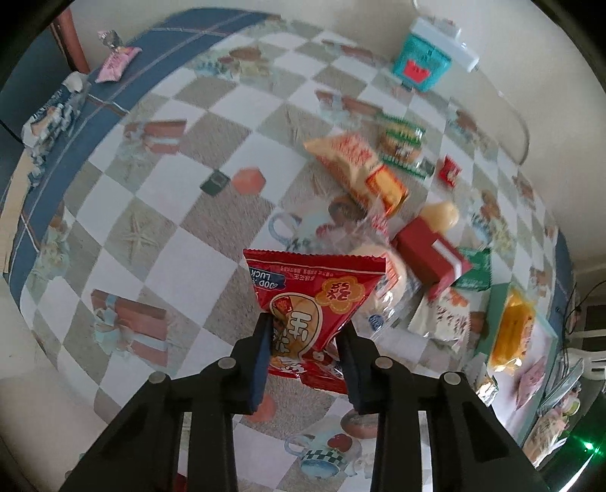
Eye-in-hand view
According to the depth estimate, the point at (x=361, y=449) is 174 millimeters from the camera.
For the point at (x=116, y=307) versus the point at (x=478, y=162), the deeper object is the point at (x=478, y=162).
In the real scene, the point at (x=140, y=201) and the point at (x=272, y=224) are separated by 135 millimeters, point to point.
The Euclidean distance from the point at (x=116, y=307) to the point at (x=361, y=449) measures 277 millimeters.
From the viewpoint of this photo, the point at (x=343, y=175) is 194 millimeters away.
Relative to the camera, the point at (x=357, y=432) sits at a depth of 178 millimeters.
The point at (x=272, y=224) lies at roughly 200 millimeters from the camera.
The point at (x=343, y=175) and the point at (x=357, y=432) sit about 246 millimeters from each other.
